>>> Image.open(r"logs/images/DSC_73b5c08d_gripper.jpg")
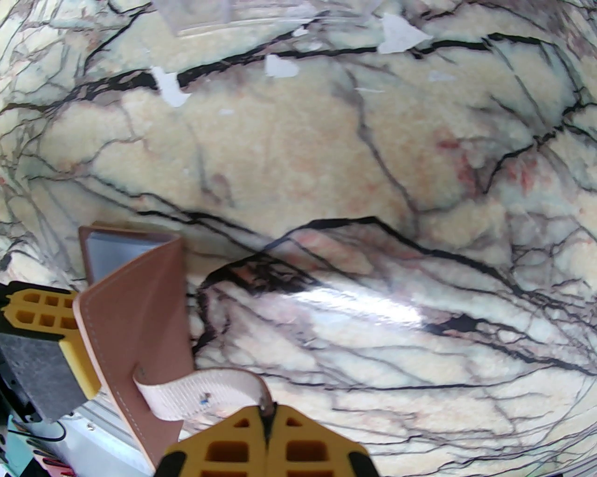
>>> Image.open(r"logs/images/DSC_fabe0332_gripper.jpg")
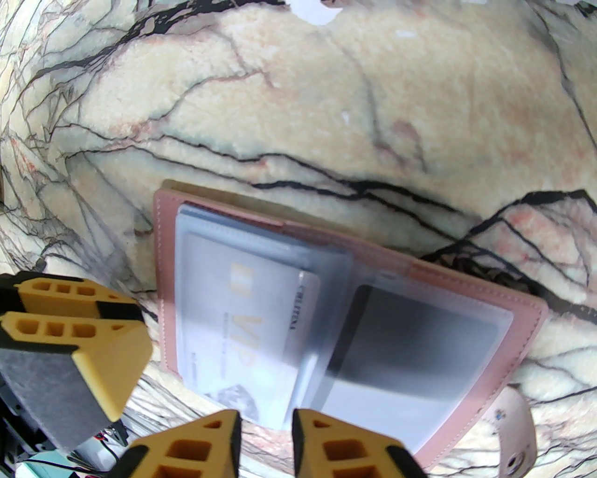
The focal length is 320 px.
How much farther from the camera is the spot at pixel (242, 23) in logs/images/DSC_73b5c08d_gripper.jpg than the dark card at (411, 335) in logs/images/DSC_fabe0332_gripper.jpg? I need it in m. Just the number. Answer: 0.027
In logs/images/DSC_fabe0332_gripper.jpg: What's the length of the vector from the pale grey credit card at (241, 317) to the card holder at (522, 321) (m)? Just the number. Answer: 0.103
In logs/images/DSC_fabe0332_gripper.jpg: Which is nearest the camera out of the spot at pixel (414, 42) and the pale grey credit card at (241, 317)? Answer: spot at pixel (414, 42)
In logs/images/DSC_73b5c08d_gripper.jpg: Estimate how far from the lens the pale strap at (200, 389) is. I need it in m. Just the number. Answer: 0.098
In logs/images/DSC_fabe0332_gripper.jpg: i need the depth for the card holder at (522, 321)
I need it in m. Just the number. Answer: 0.075
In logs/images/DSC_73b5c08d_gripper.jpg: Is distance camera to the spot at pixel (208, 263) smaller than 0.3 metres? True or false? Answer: True
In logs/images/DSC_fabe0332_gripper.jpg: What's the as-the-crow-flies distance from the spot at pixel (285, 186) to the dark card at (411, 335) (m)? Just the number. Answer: 0.066
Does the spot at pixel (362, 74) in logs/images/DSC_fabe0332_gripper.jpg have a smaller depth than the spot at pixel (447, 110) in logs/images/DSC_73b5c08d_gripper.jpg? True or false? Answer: True
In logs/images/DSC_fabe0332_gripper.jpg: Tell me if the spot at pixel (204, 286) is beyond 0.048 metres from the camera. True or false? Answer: True
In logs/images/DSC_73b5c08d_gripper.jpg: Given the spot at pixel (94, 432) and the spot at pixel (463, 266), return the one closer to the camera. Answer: spot at pixel (463, 266)
